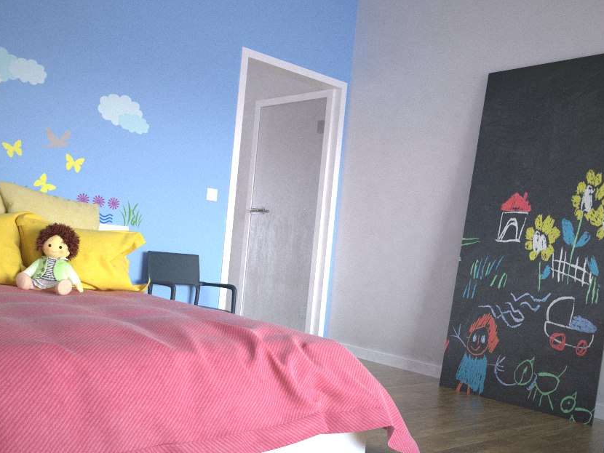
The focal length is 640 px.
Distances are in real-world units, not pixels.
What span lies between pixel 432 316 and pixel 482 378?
2.20ft

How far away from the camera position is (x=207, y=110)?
171 inches

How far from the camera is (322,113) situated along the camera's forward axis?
526 centimetres

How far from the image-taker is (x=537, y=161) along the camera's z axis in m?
3.85

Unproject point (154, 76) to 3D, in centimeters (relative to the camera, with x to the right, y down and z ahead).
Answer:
(-92, -94, 409)

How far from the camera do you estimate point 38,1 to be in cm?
361

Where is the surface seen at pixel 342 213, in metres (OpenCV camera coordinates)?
(0.32, -0.10, 5.14)

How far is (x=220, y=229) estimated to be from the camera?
4441 mm

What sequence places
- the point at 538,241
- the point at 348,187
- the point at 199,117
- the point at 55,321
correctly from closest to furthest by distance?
the point at 55,321
the point at 538,241
the point at 199,117
the point at 348,187

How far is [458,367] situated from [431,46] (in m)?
2.25

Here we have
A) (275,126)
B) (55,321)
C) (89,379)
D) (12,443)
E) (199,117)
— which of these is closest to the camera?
(12,443)

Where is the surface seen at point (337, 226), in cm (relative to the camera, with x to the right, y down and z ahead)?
(28, 0, 517)

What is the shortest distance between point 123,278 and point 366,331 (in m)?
2.20

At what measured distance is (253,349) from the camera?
2.04 metres

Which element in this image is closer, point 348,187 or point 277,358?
point 277,358

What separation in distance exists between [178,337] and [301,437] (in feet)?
1.61

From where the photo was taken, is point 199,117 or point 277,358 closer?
point 277,358

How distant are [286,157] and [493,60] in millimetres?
1913

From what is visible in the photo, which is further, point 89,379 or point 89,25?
point 89,25

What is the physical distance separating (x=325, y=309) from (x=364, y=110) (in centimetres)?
159

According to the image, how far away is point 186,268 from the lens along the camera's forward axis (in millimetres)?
4196

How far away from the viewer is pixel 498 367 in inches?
148

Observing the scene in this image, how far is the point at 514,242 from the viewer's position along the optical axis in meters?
3.85
